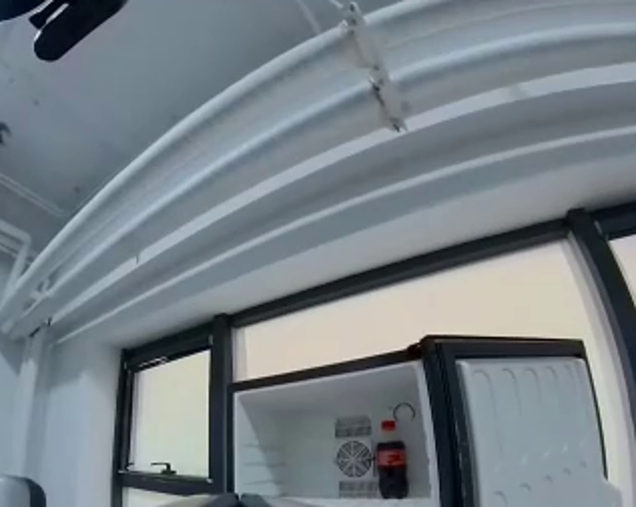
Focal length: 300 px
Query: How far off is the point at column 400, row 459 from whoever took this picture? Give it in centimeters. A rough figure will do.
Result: 51 cm or so.
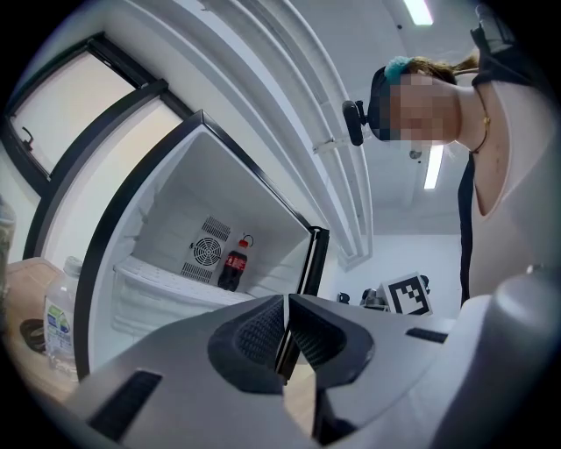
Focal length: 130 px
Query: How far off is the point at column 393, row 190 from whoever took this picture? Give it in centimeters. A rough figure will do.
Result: 221 cm or so.
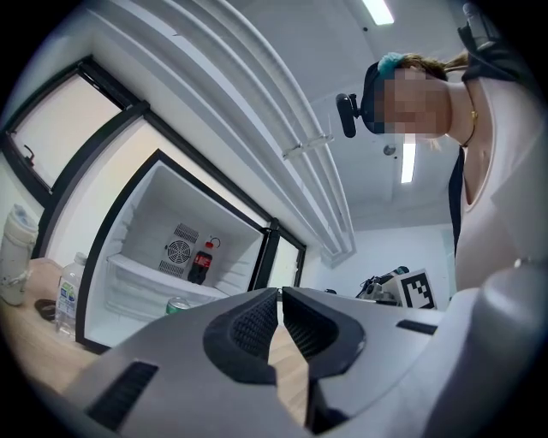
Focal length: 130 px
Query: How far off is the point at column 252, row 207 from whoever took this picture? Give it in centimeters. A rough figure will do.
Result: 136 cm or so.
